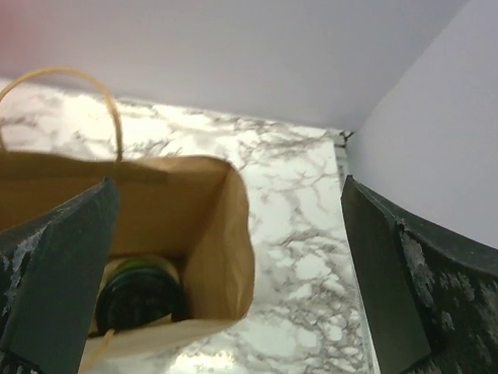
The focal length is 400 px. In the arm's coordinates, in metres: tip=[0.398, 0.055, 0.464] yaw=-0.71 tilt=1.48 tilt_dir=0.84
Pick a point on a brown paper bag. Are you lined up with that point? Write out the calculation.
Brown paper bag: at (184, 204)
Where the gripper would land if it went straight down: (157, 349)
Offset right in the image ≈ 0.002 m
Offset up in the image ≈ 0.105 m
Image right, in the arm's axes = (cos(yaw), sin(yaw)) = (cos(-0.71), sin(-0.71)) = (0.758, -0.652)
Image up, in the arm's axes = (-sin(yaw), cos(yaw)) = (0.652, 0.758)
Move = offset right × image right + offset up × image up = 0.002 × (0.758, -0.652) + 0.105 × (0.652, 0.758) = (0.070, 0.078) m
Goal = tip + move = (0.398, 0.055) + (0.070, 0.078) = (0.468, 0.133) m
Distance to move = √(0.070² + 0.078²) = 0.105 m
Lined up (within 0.02 m)? 0.105 ≥ 0.02, so no
